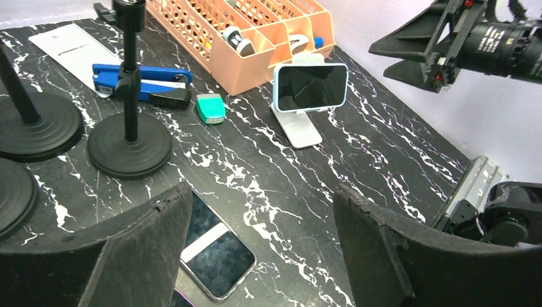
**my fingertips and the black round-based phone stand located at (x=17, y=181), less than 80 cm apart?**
yep

